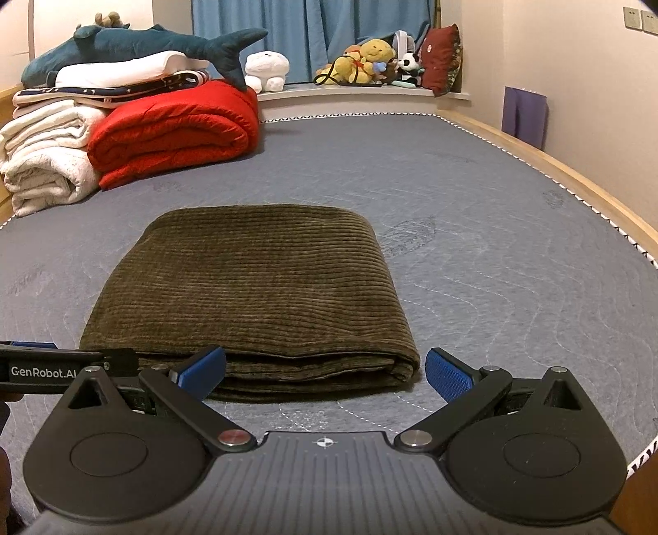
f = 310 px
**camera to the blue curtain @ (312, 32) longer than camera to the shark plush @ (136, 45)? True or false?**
true

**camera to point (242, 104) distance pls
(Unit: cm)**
Roughly 84.1 centimetres from the viewpoint.

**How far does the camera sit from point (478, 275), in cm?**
Roughly 38.4 centimetres.

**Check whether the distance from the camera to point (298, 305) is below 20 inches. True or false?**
true

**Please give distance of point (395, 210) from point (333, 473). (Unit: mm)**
Just about 526 millimetres.

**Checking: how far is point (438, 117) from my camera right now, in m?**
Estimated at 1.276 metres.

